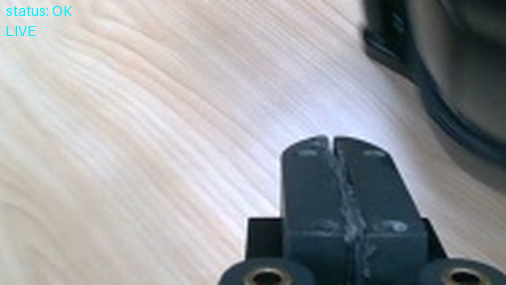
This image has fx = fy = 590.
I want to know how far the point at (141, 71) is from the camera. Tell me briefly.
It's roughly 0.362 metres from the lens.
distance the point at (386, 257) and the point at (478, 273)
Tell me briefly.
Somewhere around 0.012 metres.
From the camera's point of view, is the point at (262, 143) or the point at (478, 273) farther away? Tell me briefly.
The farther one is the point at (262, 143).
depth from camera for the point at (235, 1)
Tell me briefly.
0.369 metres or so.
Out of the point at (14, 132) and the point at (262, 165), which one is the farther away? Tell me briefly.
The point at (14, 132) is more distant.
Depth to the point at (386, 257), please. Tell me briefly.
Roughly 0.079 metres from the viewpoint.
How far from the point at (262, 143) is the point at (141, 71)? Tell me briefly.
~0.100 metres
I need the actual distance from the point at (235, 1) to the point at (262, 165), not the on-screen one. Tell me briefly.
Just about 0.121 metres.
